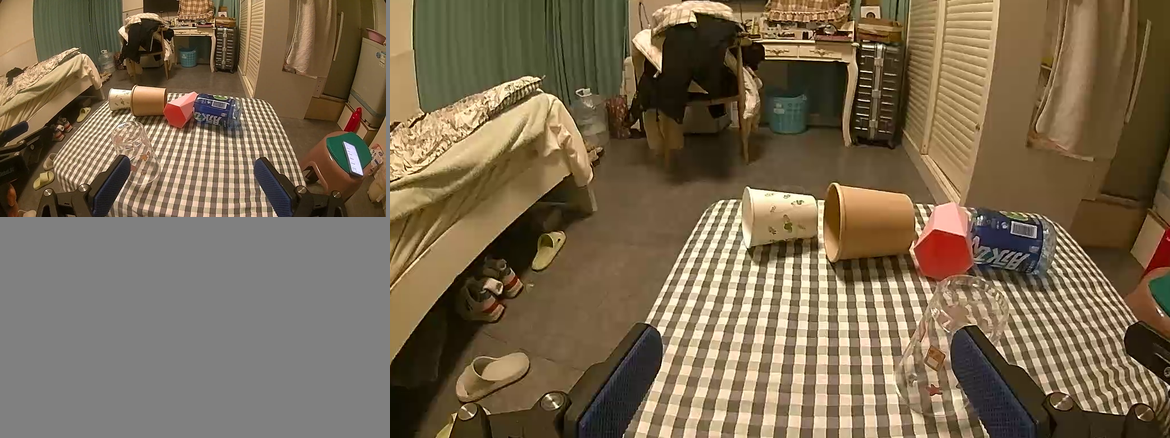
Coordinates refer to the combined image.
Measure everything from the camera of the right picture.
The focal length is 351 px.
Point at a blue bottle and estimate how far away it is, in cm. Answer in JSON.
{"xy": [1012, 240], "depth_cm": 36.2}
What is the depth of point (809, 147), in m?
2.312
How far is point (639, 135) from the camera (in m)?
2.434
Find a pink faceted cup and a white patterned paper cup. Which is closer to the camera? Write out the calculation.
Pink faceted cup: at (944, 242), depth ≈ 36.0 cm
White patterned paper cup: at (778, 215), depth ≈ 39.9 cm
Depths: 36.0 < 39.9
Answer: pink faceted cup
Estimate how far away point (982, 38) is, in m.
1.163
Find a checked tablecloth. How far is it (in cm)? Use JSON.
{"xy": [797, 350], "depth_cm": 29.5}
